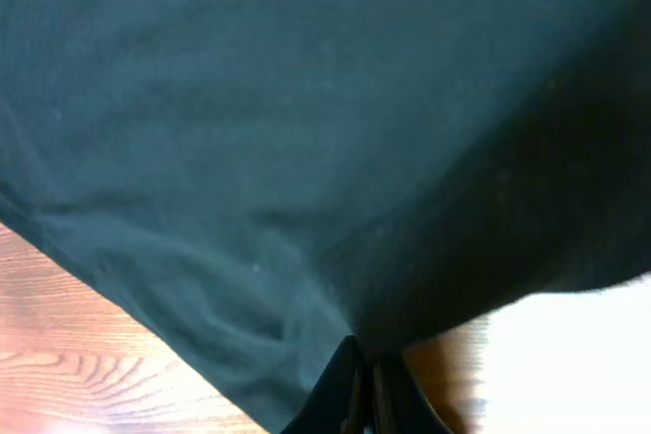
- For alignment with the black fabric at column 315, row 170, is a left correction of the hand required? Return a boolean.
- true
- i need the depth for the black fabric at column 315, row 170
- about 8.0 inches
